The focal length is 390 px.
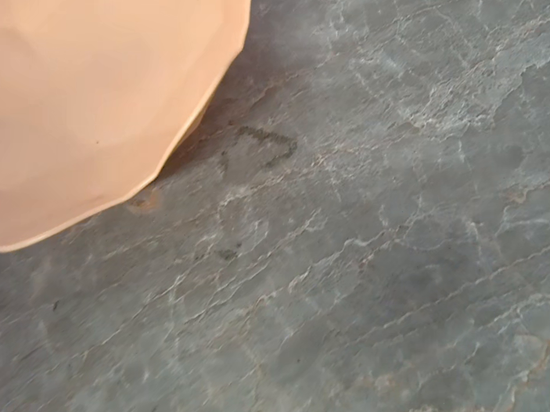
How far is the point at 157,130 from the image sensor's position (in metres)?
0.265

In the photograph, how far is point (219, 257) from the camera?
23.0cm

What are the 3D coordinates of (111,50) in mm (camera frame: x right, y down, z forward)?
(-114, -103, 305)

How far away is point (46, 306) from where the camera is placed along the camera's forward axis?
25.7 centimetres

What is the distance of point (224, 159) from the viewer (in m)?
0.252

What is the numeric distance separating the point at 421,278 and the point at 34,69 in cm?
29.8

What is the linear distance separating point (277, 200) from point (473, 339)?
12.5 cm

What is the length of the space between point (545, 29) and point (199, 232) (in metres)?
0.234

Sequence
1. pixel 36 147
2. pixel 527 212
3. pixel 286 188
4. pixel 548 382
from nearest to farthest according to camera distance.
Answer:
1. pixel 548 382
2. pixel 527 212
3. pixel 286 188
4. pixel 36 147

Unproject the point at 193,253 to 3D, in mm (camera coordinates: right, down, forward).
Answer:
(-45, 26, 236)

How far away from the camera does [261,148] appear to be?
0.809 ft

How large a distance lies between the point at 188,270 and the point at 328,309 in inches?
3.36

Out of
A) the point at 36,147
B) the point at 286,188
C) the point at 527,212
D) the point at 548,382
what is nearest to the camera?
the point at 548,382

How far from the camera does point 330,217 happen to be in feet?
0.711

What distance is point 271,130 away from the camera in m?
0.249

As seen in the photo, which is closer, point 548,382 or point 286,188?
point 548,382

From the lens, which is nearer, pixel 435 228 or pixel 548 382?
pixel 548 382

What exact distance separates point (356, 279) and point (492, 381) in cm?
7.7

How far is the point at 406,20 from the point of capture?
247mm

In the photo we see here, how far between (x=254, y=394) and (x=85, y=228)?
0.150m

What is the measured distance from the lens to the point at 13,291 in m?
0.268

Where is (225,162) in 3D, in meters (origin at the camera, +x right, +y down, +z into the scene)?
(-0.029, -0.025, 0.252)

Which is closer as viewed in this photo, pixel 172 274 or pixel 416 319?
pixel 416 319
